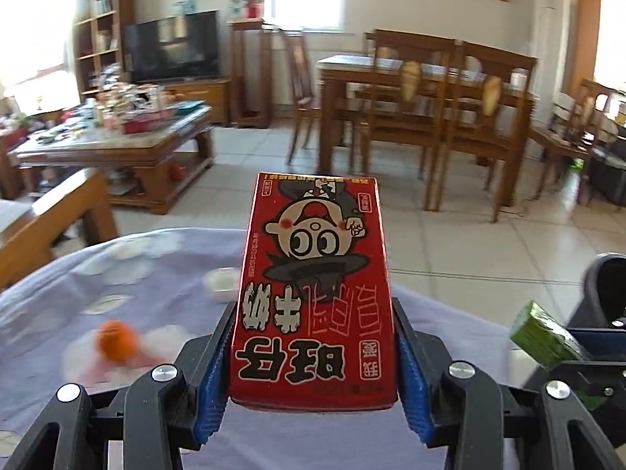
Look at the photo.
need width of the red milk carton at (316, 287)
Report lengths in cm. 4.4 cm or so.
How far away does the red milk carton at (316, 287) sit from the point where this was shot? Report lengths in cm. Roughly 9.7 cm from the viewpoint.
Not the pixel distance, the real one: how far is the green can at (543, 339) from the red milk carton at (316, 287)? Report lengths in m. About 0.136 m.
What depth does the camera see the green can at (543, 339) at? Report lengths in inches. The green can at (543, 339) sits about 5.6 in away.
